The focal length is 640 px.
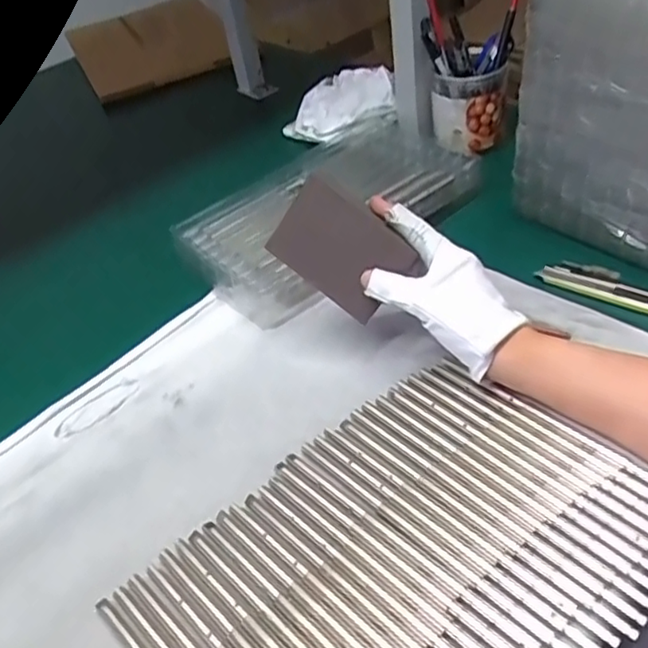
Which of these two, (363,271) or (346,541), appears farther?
(363,271)

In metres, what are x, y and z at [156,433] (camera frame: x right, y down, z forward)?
(-0.125, 0.082, 0.476)

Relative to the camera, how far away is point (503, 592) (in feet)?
1.14

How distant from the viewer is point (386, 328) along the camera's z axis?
20.56 inches

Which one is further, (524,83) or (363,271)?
(524,83)

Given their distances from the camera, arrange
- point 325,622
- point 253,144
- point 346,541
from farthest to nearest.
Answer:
1. point 253,144
2. point 346,541
3. point 325,622

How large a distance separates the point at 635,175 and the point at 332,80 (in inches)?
16.00

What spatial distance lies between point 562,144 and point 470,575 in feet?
1.13

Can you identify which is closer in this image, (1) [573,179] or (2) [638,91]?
(2) [638,91]

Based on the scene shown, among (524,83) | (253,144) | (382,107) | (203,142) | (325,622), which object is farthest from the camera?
(203,142)

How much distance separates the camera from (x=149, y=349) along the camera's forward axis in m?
0.56

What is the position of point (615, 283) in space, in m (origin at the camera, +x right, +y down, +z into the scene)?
(0.235, -0.033, 0.513)

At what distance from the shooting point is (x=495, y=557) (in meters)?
0.36

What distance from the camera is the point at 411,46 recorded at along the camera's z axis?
0.62 metres

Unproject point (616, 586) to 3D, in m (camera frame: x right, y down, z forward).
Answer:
(0.156, 0.140, 0.340)

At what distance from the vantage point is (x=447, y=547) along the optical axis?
37.1 cm

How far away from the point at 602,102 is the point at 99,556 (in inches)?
18.83

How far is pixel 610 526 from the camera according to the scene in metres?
0.36

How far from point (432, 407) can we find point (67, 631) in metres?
0.27

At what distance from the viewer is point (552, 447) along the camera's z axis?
410 millimetres

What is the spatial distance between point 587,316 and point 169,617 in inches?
14.11

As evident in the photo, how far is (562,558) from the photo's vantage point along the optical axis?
35.5cm

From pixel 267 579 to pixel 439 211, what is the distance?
379 mm
